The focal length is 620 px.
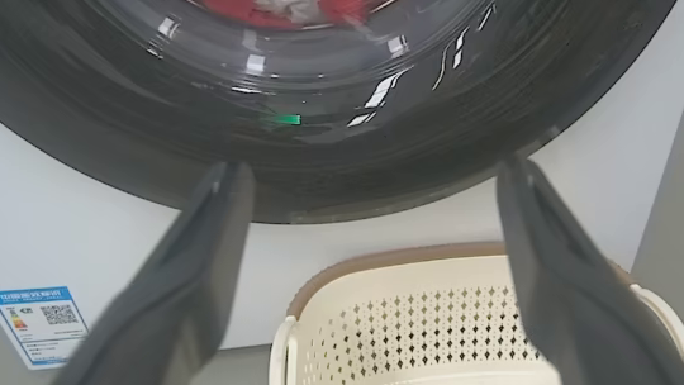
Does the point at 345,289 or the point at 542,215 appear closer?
the point at 542,215

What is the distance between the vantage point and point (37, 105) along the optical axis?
0.41 m

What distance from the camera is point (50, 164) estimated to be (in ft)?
1.57

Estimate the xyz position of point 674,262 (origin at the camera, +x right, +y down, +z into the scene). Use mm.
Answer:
(398, 85, 731)

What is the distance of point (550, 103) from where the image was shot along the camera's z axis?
16.07 inches

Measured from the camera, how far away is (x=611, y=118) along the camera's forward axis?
0.49 m

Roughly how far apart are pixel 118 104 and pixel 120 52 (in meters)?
0.04

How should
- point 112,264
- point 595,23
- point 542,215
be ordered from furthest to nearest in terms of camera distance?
point 112,264, point 595,23, point 542,215

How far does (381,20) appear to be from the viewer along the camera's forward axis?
18.52 inches

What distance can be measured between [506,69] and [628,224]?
0.863 feet

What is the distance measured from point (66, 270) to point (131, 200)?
0.338 feet

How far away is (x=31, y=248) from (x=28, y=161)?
0.10m

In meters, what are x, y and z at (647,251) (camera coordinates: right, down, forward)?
(0.371, 0.073, 0.742)

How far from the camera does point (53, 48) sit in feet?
1.28

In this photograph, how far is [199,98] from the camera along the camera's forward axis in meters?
0.43

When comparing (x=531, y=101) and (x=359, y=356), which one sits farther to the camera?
(x=359, y=356)

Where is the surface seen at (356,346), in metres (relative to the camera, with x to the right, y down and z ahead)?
(0.015, 0.147, 0.610)

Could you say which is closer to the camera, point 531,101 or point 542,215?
point 542,215

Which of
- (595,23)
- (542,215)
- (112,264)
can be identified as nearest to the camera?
(542,215)

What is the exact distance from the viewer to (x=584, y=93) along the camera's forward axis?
404 millimetres

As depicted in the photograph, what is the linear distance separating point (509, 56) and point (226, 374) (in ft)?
1.43

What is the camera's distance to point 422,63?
0.43 m

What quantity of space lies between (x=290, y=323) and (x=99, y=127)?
0.21m
